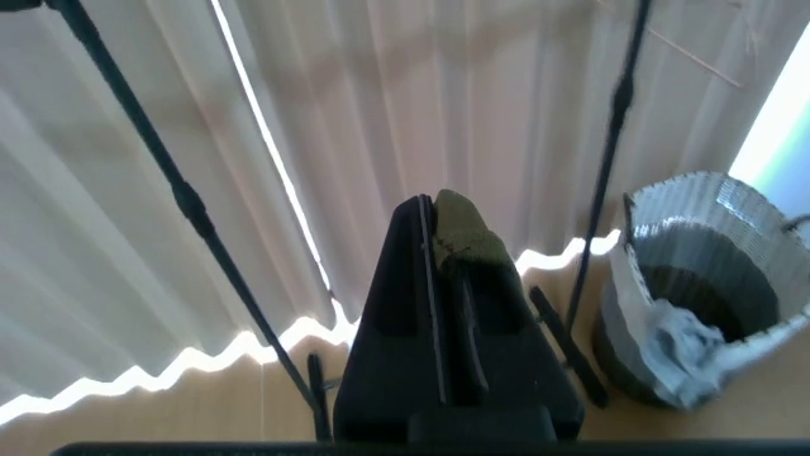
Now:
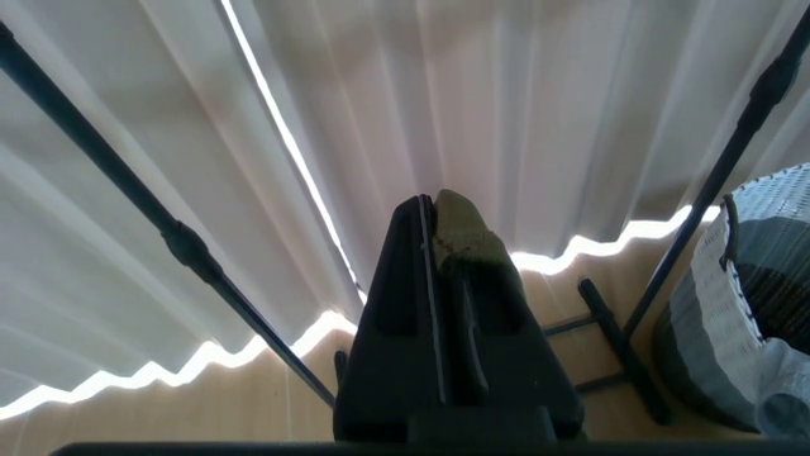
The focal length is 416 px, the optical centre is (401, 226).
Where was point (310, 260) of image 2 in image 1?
[288, 263]
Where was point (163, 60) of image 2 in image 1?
[176, 80]
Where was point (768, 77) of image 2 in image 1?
[619, 92]
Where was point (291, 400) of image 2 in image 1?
[266, 401]
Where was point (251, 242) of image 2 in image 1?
[236, 243]
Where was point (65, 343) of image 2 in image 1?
[54, 343]
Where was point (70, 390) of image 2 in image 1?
[50, 398]
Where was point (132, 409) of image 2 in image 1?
[110, 416]
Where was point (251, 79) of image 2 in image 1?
[243, 94]
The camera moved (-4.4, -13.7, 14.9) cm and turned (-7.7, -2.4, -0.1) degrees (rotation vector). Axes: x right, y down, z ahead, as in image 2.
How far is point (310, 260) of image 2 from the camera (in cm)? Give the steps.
Same point in image 1: (288, 263)
Lens distortion: small
With the camera's turn undone = (288, 263) rotated by (7.7, 2.4, 0.1) degrees = (307, 207)
Shift in y = 207 − 260 = -53 px
Pixels from centre = 207 − 226 = -19 px
Depth = (focal length × move down − pixels from centre × move ahead) / shift = (416 × (-13.7) − (-19) × 14.9) / (-53) = (-5699.2 − (-283.1)) / (-53) = -5416.1 / (-53) = 102.2 cm
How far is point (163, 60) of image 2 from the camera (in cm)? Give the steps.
Same point in image 1: (176, 80)
Lens distortion: small
With the camera's turn undone = (176, 80) rotated by (7.7, 2.4, 0.1) degrees = (186, 17)
Shift in y = 17 − 60 = -43 px
Pixels from centre = 17 − 226 = -209 px
Depth = (focal length × move down − pixels from centre × move ahead) / shift = (416 × (-13.7) − (-209) × 14.9) / (-43) = (-5699.2 − (-3114.1)) / (-43) = -2585.1 / (-43) = 60.1 cm
